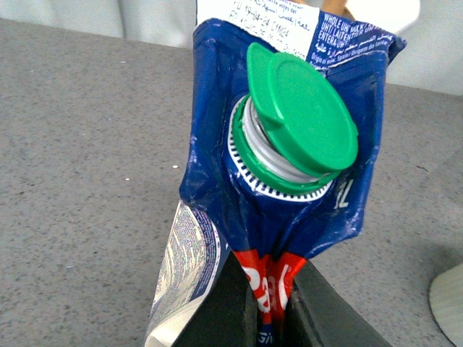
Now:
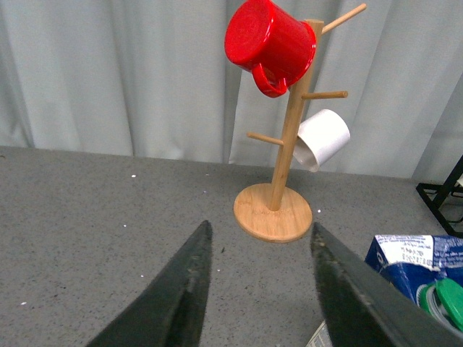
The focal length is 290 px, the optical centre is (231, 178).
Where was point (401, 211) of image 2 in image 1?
[447, 132]
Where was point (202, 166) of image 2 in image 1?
hidden
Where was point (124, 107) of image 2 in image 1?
out of view
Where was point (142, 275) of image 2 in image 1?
[127, 178]
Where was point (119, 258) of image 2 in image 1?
[100, 156]
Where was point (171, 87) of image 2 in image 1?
out of view
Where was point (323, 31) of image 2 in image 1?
out of view
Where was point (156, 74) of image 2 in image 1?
out of view
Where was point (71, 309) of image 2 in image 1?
[39, 210]
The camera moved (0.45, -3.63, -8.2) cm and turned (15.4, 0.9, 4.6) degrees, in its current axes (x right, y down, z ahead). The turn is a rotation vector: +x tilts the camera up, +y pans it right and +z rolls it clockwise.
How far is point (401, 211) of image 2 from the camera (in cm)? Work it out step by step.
Match in image 1: (447, 132)
Lens distortion: small
With the camera's turn undone = (447, 132) rotated by (-15.4, -0.9, -4.6) degrees = (436, 194)
Parallax in x = 436 - 401 = 35 px
Pixels from centre = 436 - 231 = 205 px
Depth = (focal length · move right - pixels from centre · move ahead) / parallax = (290 · 0.45 - 205 · (-8.2)) / 35 = (130.5 - (-1681)) / 35 = 1811.5 / 35 = 51.8 cm
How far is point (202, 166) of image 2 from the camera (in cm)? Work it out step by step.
Match in image 1: hidden, so can't triangulate
Depth ≈ 58.2 cm
